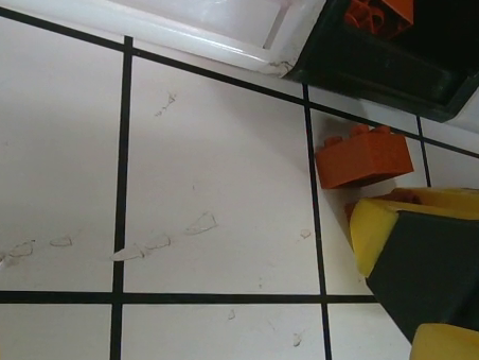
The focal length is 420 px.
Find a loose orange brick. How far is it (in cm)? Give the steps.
Position in the image: (366, 159)
Edges: (317, 167), (405, 142)
Size in the image = √((405 - 317)² + (167 - 142)²) = 91 px
Real size ≈ 4.3 cm
Distance from the camera = focal length · real size / size in the image = 420 · 4.3 / 91 = 19.8 cm
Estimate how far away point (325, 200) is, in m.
0.211
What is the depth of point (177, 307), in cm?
15.7
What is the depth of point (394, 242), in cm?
17.2
